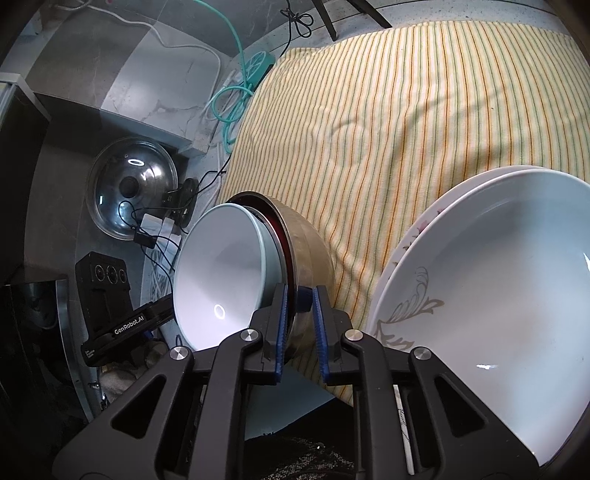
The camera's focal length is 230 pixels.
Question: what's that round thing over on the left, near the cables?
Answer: it's a clear glass pot lid with a dark knob in the middle.

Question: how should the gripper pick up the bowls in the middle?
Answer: pinch the rim gently with one finger inside and one outside, and lift slowly so the nested bowls don't slip or knock together.

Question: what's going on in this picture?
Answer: a robot gripper is reaching towards a stack of nested bowls on a striped cloth, with large white dishes to the right and a glass lid and cables to the left.

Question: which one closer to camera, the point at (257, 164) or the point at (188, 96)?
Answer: the point at (257, 164)

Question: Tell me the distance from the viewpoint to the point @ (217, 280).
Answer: roughly 0.159 m

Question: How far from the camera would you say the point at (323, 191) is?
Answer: roughly 0.213 m

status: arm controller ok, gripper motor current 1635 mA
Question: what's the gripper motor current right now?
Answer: 1635 mA

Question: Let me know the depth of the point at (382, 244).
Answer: roughly 0.163 m

